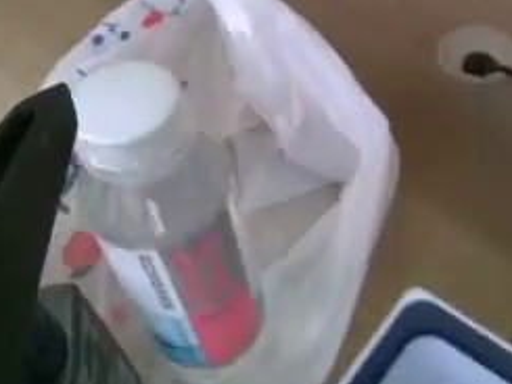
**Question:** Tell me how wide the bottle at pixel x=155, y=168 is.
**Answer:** 5.1 cm.

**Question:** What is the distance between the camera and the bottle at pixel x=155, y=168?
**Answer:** 23.0 cm.

